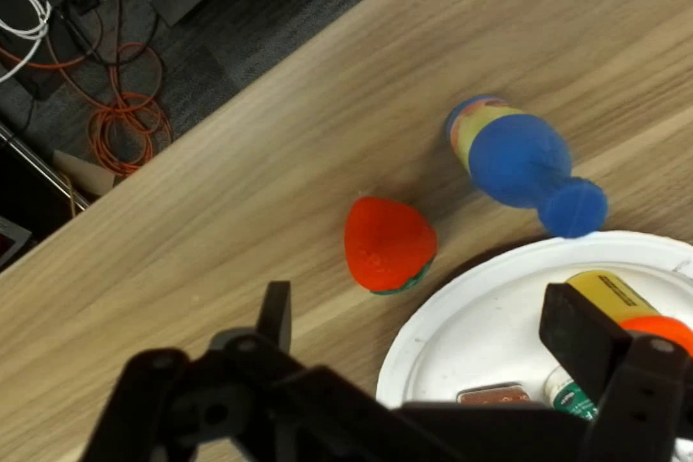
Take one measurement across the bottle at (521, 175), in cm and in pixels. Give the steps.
Real span ≈ 2.9 cm
Endpoints: (505, 204), (551, 127)
Span in the image = √((551 − 505)² + (204 − 127)²) = 90 px
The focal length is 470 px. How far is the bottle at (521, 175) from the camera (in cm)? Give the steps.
Distance = focal length × real span / span in the image = 470 × 2.9 / 90 = 15.1 cm
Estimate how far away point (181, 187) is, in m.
0.25
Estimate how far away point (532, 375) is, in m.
0.29
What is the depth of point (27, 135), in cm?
135.3
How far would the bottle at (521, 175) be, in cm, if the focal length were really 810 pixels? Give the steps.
Distance = focal length × real span / span in the image = 810 × 2.9 / 90 = 26.1 cm
